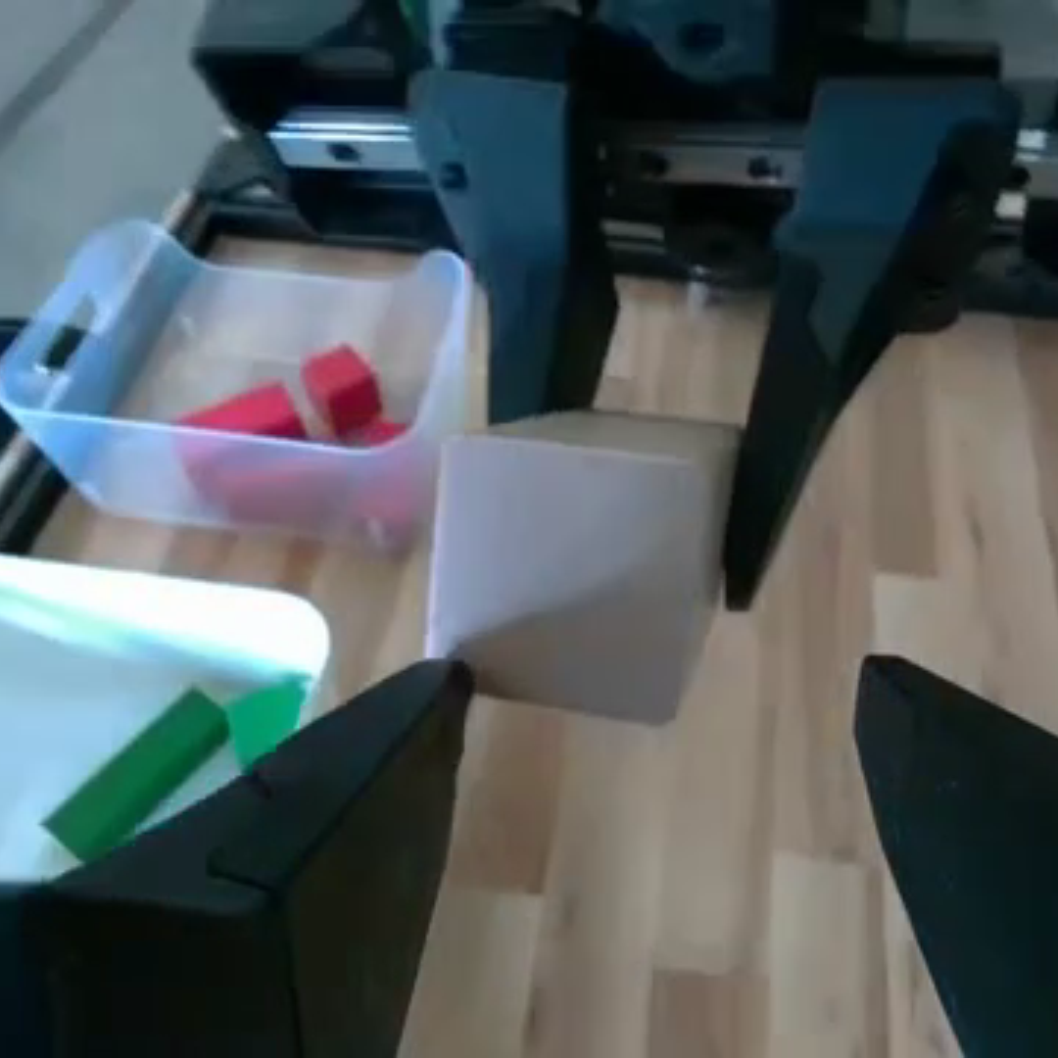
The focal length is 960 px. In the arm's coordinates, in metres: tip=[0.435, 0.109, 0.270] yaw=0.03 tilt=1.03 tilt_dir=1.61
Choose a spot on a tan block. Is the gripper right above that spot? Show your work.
Tan block: at (577, 533)
Going straight down, the gripper lands at: (675, 708)
Error right in the picture: about -0.012 m
Error up in the picture: about 0.015 m
Picture right, in the arm's axes = (cos(yaw), sin(yaw)) = (cos(0.03), sin(0.03)) = (1.000, 0.030)
Picture up, in the arm's axes = (-sin(yaw), cos(yaw)) = (-0.030, 1.000)
Move = error right * picture right + error up * picture up = -0.012 * (1.000, 0.030) + 0.015 * (-0.030, 1.000) = (-0.012, 0.015) m
New position = tip + move = (0.435, 0.109) + (-0.012, 0.015) = (0.423, 0.124) m
Length of the move = sqrt((-0.012)^2 + 0.015^2) = 0.019 m
Lined up (within 0.02 m)? 0.019 < 0.02, so yes
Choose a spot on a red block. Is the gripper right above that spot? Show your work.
Red block: at (336, 371)
Going straight down, the gripper lands at: (675, 708)
Error right in the picture: about -0.144 m
Error up in the picture: about 0.317 m
Picture right, in the arm's axes = (cos(yaw), sin(yaw)) = (cos(0.03), sin(0.03)) = (1.000, 0.030)
Picture up, in the arm's axes = (-sin(yaw), cos(yaw)) = (-0.030, 1.000)
Move = error right * picture right + error up * picture up = -0.144 * (1.000, 0.030) + 0.317 * (-0.030, 1.000) = (-0.154, 0.313) m
New position = tip + move = (0.435, 0.109) + (-0.154, 0.313) = (0.281, 0.422) m
Length of the move = sqrt((-0.154)^2 + 0.313^2) = 0.349 m
Lined up (within 0.02 m)? 0.349 >= 0.02, so no
